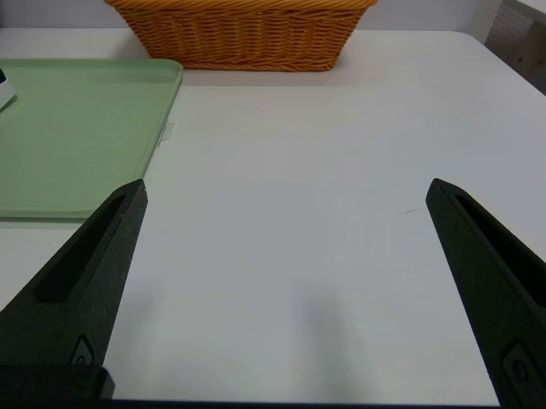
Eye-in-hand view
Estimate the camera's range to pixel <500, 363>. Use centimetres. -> 8.2 cm
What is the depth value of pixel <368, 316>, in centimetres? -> 21.1 cm
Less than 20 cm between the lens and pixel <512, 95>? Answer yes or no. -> no
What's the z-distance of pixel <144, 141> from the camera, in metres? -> 0.329 m
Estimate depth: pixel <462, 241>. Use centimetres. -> 10.0 cm
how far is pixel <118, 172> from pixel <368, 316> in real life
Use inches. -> 8.6 in
